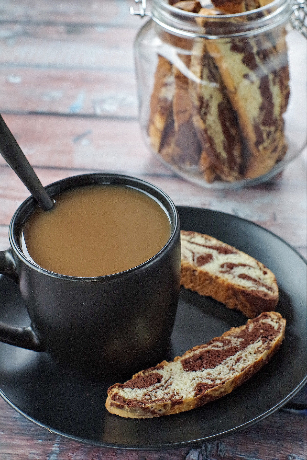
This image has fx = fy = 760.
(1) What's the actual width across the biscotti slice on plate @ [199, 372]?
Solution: ~2.9 centimeters.
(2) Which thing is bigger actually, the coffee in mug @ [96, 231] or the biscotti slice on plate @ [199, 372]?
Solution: The biscotti slice on plate.
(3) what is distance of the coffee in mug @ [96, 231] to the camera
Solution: ~40.2 centimeters.
